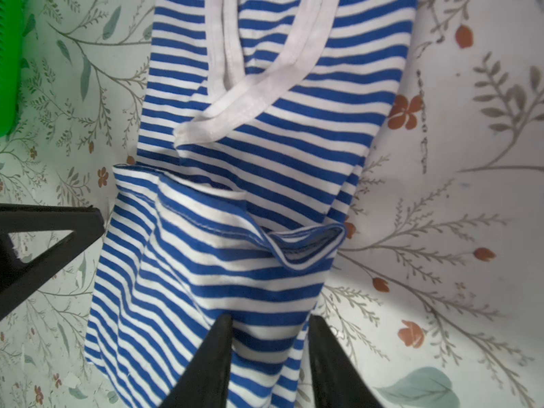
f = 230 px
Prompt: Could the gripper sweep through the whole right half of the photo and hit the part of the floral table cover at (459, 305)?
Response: yes

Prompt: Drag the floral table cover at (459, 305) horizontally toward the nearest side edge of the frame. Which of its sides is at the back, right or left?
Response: left

